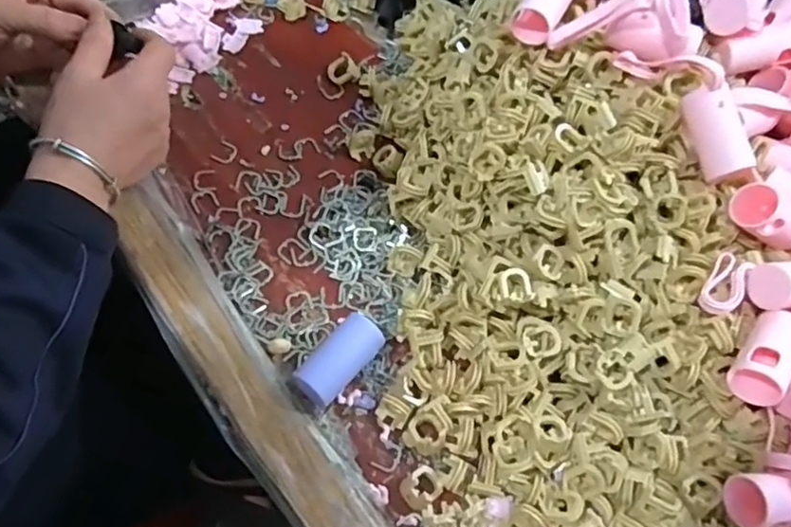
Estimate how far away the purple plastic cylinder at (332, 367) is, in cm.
41.6
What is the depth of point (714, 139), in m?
0.408
